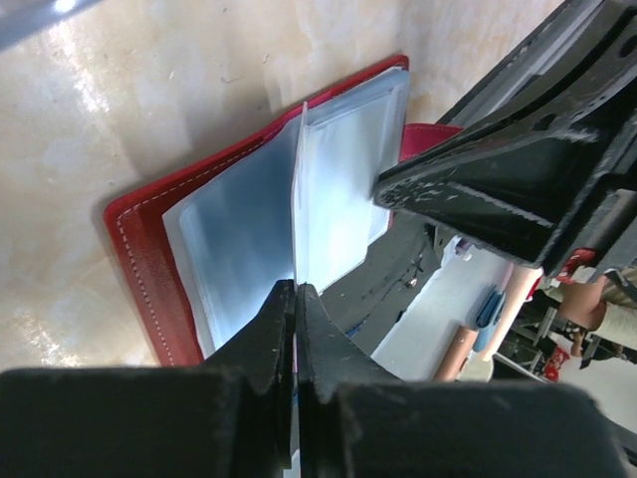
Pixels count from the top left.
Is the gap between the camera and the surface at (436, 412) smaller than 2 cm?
no

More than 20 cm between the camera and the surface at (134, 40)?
no

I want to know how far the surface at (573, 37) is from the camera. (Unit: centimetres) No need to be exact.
44 cm

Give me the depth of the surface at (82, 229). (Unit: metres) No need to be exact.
0.11 m

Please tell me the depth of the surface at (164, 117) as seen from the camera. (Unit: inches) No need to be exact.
5 in

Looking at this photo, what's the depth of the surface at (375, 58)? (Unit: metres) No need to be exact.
0.19 m

